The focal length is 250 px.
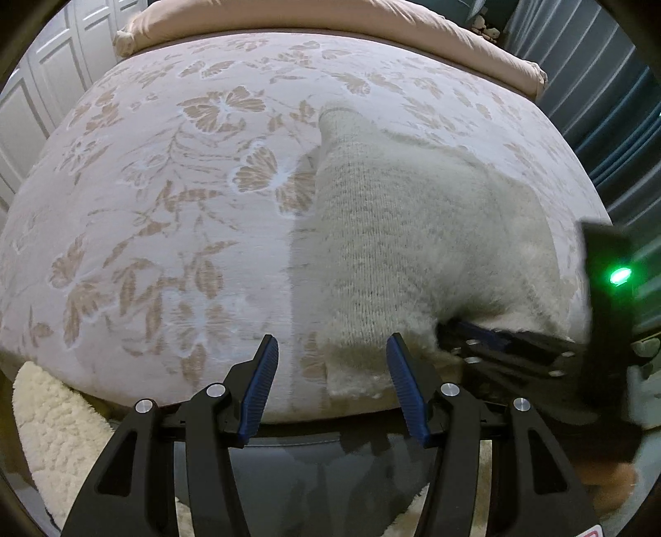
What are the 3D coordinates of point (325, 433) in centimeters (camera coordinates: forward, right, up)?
(18.2, -0.6, -12.7)

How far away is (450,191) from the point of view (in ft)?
0.61

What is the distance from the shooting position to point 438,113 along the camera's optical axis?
0.36 meters

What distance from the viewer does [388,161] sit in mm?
180

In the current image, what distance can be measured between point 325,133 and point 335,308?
153 mm

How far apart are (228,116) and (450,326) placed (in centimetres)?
35.5

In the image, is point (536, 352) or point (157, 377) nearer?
point (536, 352)

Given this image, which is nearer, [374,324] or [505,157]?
[374,324]

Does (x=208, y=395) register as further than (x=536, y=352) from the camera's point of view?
No

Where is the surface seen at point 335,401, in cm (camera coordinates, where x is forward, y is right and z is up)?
(18.2, 0.3, -9.6)

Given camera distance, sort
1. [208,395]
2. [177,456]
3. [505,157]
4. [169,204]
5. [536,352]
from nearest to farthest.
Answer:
[208,395], [536,352], [177,456], [169,204], [505,157]

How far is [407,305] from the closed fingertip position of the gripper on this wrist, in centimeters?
5.3

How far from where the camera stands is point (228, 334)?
0.18m

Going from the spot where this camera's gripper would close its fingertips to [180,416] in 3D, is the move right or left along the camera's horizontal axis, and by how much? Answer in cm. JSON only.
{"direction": "left", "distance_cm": 5.1}

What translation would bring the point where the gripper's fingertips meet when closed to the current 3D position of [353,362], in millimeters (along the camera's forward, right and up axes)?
(21, 13, -17)

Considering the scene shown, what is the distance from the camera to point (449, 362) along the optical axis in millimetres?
163

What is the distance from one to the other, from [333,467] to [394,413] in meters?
0.07

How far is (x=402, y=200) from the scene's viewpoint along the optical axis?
0.556ft

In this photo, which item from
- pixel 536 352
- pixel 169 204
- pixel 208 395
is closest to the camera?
pixel 208 395

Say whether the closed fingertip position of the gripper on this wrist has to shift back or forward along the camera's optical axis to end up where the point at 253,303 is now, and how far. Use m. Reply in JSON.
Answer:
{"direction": "forward", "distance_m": 0.063}

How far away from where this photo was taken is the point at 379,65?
415 millimetres

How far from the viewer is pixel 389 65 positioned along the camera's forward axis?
42.6 centimetres

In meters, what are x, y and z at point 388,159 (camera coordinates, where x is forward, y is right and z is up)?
(0.181, 0.044, 0.092)

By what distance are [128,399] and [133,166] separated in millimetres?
261

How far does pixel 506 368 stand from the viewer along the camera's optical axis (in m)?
0.11

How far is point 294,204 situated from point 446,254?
0.14 m

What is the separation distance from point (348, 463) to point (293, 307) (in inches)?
5.63
